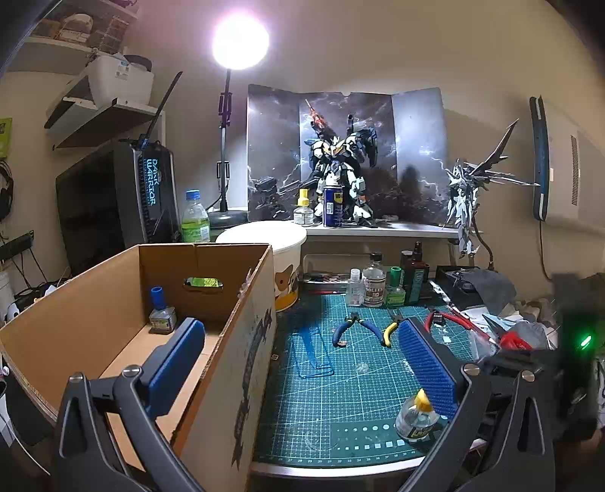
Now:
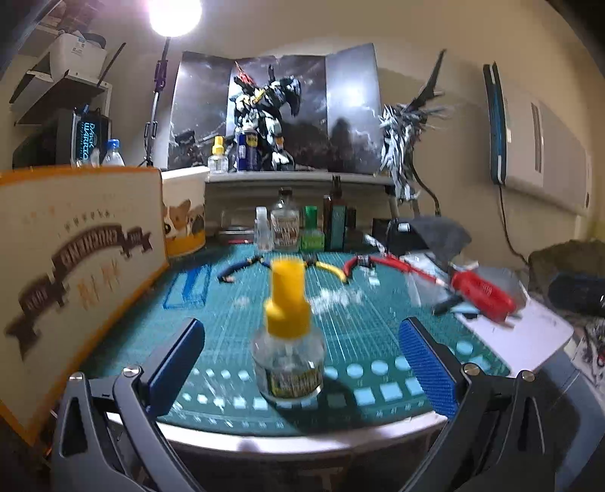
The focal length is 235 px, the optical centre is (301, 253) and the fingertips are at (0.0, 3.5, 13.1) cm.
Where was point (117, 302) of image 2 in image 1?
[263, 383]
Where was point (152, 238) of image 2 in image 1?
[271, 312]
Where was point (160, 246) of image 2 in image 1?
[274, 314]
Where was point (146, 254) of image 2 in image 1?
[270, 328]
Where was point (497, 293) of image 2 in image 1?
[530, 350]
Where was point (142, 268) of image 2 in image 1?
[269, 342]
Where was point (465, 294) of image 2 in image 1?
[508, 351]
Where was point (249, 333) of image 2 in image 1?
[379, 395]
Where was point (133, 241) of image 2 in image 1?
[266, 324]
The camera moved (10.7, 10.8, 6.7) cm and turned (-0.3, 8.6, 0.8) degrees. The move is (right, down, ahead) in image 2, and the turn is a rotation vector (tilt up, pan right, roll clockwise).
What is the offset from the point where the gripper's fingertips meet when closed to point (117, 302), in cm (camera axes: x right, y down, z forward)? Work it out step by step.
In image 1: (263, 383)
Lens distortion: too large to triangulate
Depth ≈ 18.6 cm
Right of the camera ≈ -19.5 cm
Down from the camera ≈ 5.1 cm
Offset = (right, down, depth) - fingertips = (-19.5, 5.1, 18.6) - (0.0, 3.5, 13.1) = (-19.5, 1.6, 5.5) cm
Is that point where the fingertips would close? no
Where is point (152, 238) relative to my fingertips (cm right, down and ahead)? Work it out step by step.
In image 1: (271, 312)
Lens distortion: too large to triangulate
Depth ≈ 27.1 cm
Right of the camera ≈ -20.3 cm
Down from the camera ≈ -2.1 cm
Offset = (right, down, depth) - fingertips = (-20.3, -2.1, 27.1) - (0.0, 3.5, 13.1) = (-20.3, -5.6, 14.0) cm
Is that point where the fingertips would close? no
